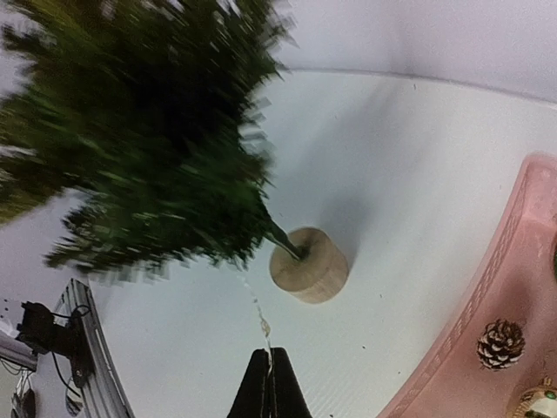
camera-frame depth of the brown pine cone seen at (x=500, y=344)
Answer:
About 16.6 cm.
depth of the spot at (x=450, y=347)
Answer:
About 21.0 cm.
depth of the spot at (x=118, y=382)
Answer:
About 41.1 cm.
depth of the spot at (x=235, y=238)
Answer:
About 20.5 cm.
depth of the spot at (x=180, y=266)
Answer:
About 48.0 cm.
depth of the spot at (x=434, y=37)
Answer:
About 35.3 cm.
